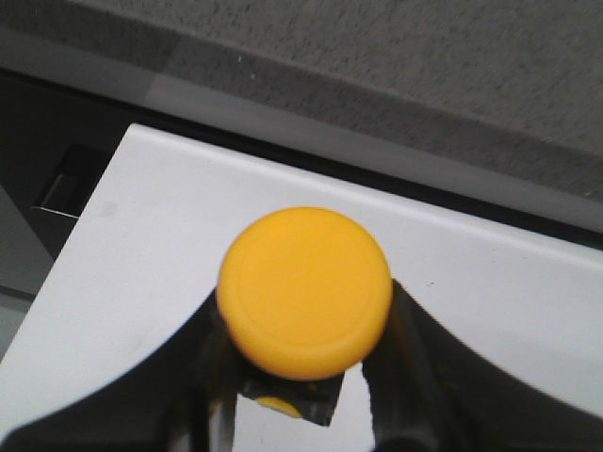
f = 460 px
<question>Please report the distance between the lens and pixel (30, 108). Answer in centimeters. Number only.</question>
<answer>38.9</answer>
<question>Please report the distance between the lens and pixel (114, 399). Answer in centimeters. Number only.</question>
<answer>6.8</answer>
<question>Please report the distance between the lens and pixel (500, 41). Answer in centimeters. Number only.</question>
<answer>32.0</answer>
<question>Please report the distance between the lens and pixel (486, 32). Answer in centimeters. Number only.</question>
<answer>32.3</answer>
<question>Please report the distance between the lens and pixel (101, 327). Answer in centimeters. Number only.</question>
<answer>27.9</answer>
